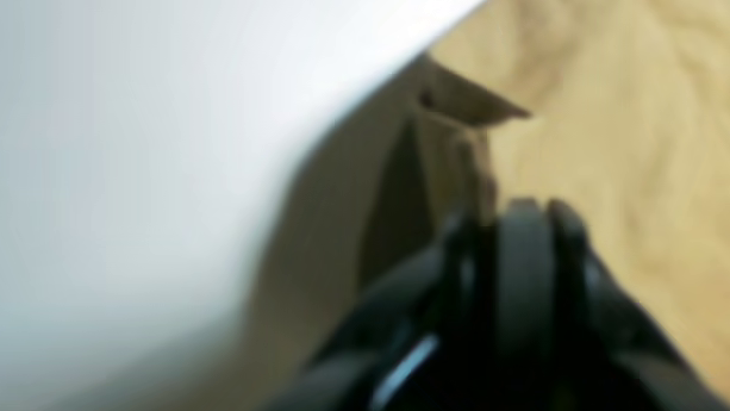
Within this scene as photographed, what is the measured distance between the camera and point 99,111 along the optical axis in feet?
0.55

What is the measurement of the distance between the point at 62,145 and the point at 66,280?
0.098 ft

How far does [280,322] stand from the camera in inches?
6.71

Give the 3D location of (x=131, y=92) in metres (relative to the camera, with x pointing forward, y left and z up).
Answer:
(0.170, 0.052, 0.025)

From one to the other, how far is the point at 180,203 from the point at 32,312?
0.04 meters

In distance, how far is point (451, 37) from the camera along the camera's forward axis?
197 mm

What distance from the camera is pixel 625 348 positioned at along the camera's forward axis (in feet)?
0.26

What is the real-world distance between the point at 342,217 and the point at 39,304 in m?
0.07

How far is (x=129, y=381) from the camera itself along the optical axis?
0.16m

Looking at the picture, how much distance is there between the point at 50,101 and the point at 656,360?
142 mm

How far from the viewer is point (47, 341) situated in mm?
154

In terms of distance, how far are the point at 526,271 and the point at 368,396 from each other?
34 millimetres

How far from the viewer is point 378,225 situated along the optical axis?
184mm

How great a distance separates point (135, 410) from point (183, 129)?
0.07 meters

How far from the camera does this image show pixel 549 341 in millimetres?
92

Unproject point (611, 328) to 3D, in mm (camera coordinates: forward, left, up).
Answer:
(82, -33, -17)

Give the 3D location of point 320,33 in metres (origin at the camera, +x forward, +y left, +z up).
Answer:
(0.189, 0.010, 0.046)

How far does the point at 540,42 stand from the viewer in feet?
0.64
